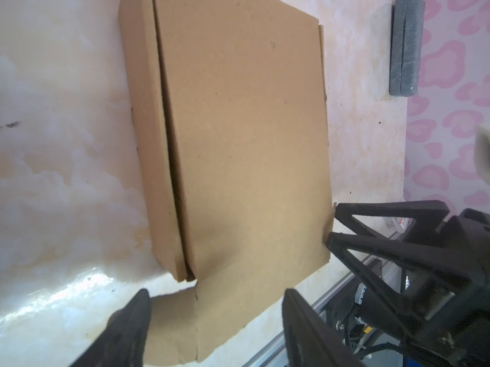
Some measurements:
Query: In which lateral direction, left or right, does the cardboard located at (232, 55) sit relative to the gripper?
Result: Confirmed: right.
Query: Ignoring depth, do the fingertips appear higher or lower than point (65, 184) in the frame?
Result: In the frame, the fingertips appear lower than point (65, 184).
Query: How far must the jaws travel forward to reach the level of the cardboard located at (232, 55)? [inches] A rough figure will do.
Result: 3 in ahead.
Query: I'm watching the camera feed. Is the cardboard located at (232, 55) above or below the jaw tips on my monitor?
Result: In the camera image, the cardboard located at (232, 55) is above the jaw tips.
